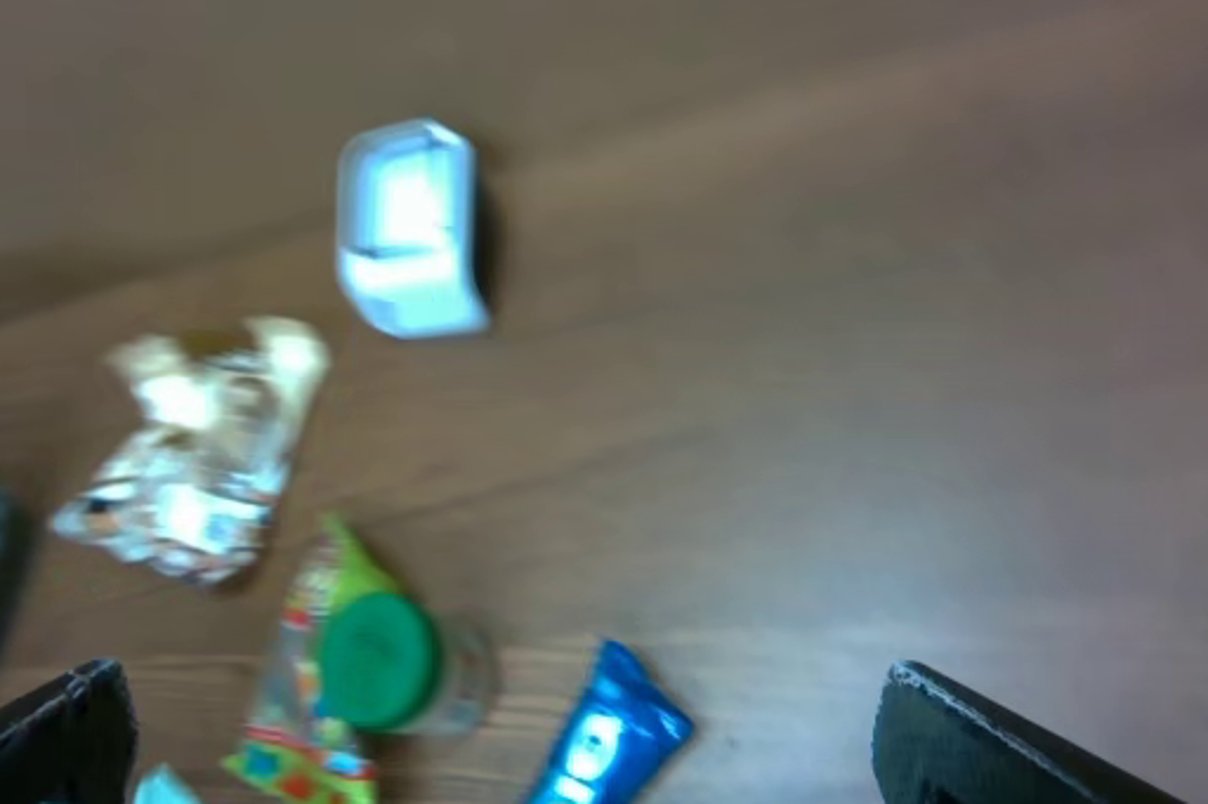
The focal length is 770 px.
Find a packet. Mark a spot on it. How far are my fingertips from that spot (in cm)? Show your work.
Where the fingertips would meet: pixel (498, 701), depth ≈ 9.5 cm
Packet: pixel (173, 505), depth ≈ 54.2 cm
Forward = object depth − fingertip depth = 54.2 − 9.5 = 44.7 cm
Right of the fingertips ≈ -23.2 cm
Down from the fingertips ≈ 2.6 cm
Distance = √(forward² + right² + down²) = √(44.7² + (-23.2)² + 2.6²) = 50.4 cm
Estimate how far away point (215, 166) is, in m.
0.639
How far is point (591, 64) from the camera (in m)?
0.533
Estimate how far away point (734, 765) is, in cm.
36.7
